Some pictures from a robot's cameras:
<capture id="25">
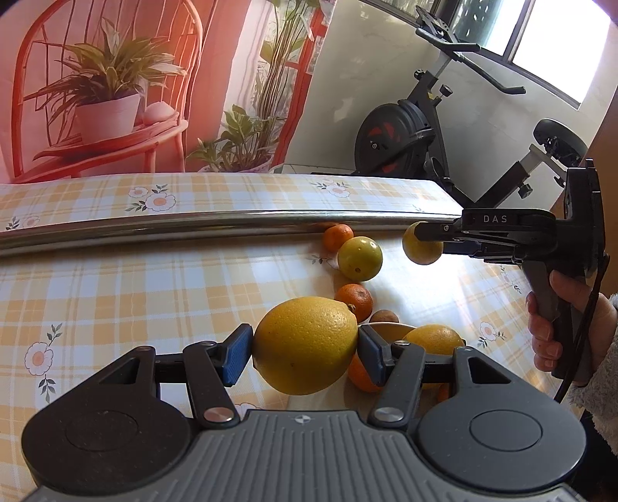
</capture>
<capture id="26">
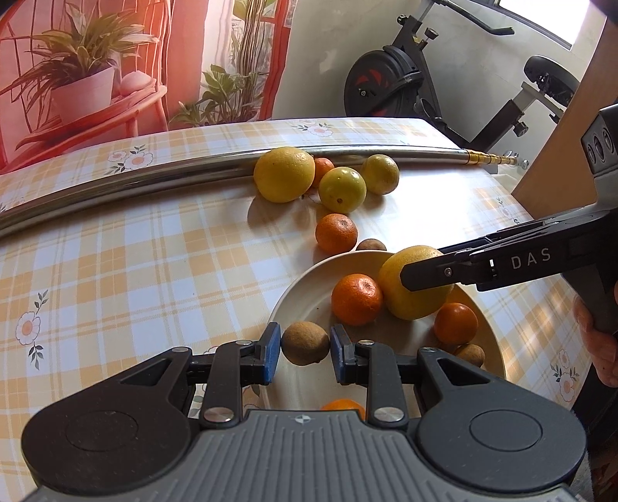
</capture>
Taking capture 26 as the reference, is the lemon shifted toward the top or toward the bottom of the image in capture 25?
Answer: Toward the bottom
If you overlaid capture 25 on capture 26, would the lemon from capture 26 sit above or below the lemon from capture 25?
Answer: Above
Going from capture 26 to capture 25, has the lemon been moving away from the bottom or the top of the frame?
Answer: The top
